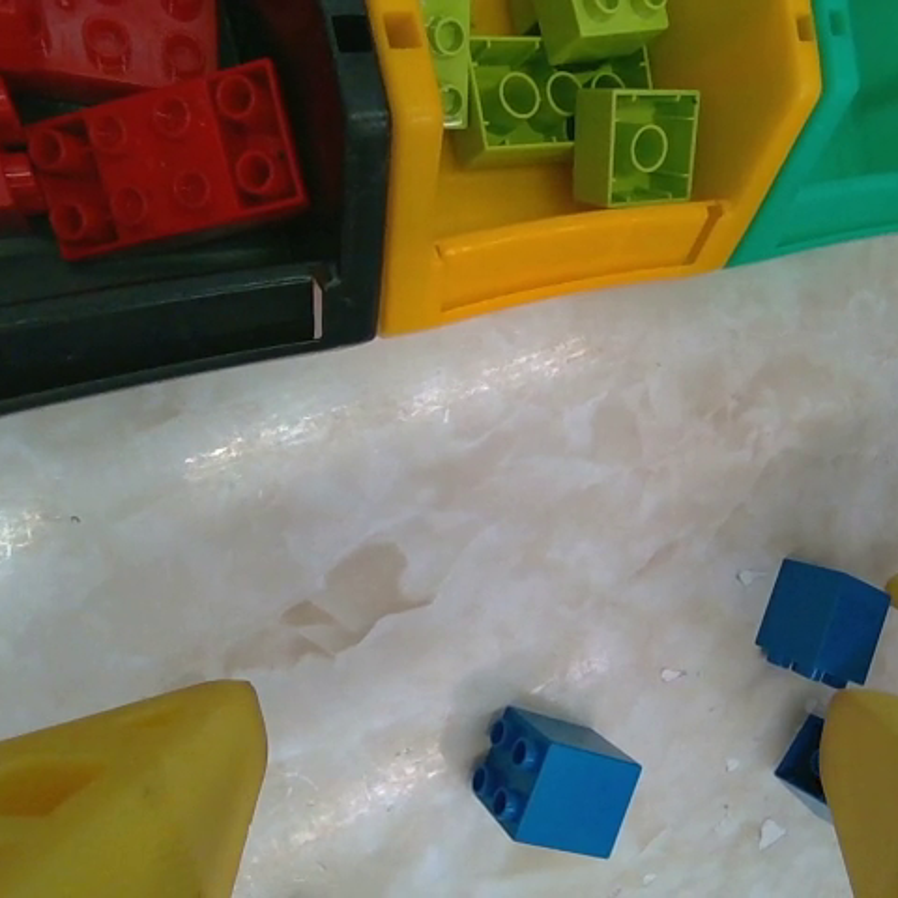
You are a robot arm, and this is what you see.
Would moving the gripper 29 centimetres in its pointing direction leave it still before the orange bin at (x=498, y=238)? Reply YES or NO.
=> NO
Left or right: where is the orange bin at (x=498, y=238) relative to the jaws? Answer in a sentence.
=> Pretty sure it's left.
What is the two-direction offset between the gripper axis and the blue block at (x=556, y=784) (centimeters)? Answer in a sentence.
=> The offset is 0.4 centimetres right and 12.0 centimetres down.
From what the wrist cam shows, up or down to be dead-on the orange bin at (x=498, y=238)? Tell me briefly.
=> Direction: up.
